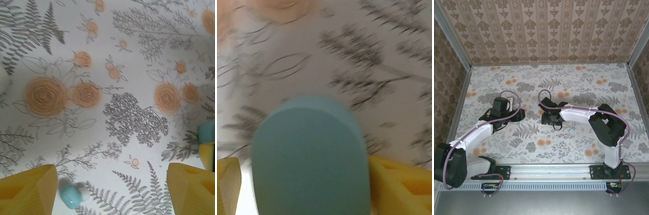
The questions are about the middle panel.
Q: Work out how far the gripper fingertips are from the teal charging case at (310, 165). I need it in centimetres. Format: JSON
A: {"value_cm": 2.2}
